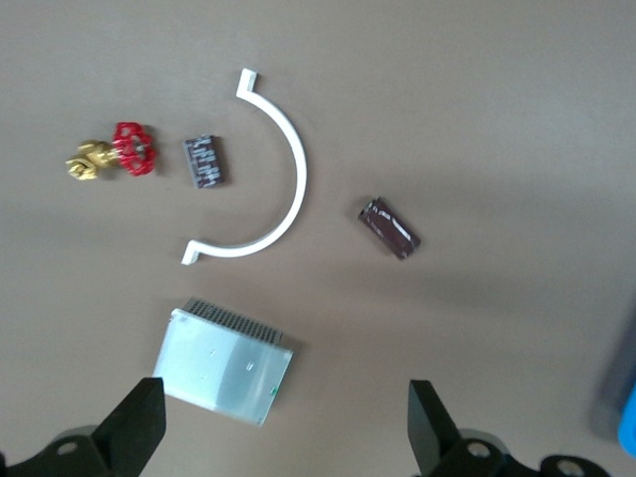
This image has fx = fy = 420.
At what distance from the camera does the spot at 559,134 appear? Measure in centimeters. 39.9
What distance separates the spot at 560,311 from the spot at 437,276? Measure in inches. 5.5
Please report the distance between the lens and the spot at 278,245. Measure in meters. 0.437
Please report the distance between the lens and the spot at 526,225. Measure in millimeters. 422
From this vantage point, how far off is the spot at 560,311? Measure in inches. 17.5
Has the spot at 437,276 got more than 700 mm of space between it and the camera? no
